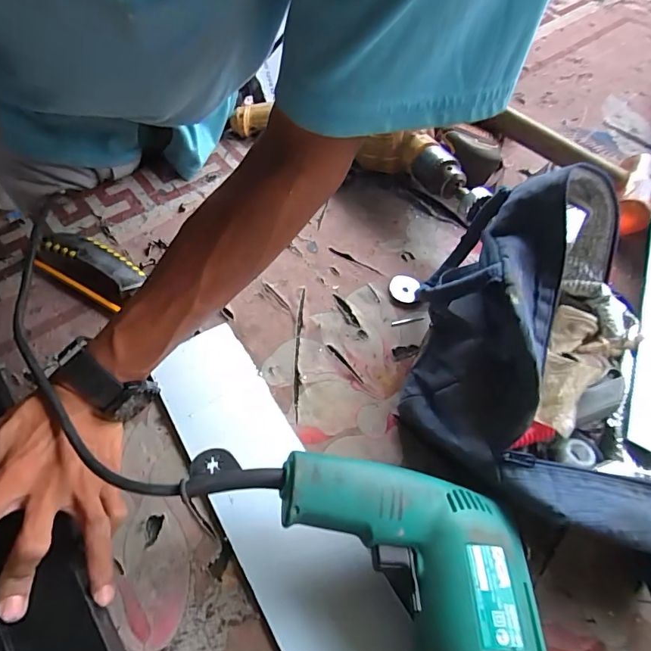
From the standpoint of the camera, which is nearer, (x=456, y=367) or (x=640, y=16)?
(x=456, y=367)

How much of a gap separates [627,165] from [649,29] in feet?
1.637

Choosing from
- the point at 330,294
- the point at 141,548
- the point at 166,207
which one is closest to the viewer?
the point at 141,548

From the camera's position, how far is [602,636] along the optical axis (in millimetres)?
278

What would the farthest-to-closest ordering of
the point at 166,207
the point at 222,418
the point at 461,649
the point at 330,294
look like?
the point at 166,207
the point at 330,294
the point at 222,418
the point at 461,649

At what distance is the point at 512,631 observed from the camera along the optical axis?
9.16 inches

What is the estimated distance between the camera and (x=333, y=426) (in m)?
0.355

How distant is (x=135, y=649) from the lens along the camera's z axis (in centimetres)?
26.6

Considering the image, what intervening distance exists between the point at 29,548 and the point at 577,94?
0.860 m

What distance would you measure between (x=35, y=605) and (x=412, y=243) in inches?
17.23

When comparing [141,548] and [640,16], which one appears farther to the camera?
[640,16]

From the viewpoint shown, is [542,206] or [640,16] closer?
[542,206]

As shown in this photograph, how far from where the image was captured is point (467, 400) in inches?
12.64

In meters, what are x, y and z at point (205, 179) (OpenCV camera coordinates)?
(-0.148, -0.180, 0.526)

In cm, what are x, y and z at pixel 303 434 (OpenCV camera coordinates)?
(-1.8, 8.9, 34.9)

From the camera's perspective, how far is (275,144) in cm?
27.7

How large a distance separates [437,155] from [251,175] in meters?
0.256

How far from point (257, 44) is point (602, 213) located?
32.1 centimetres

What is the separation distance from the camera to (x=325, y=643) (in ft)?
0.875

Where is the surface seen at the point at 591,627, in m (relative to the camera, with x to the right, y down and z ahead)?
(0.174, 0.198, 0.281)

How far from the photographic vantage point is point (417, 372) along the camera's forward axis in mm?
352

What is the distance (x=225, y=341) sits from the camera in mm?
396

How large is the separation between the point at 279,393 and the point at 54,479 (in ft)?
0.563
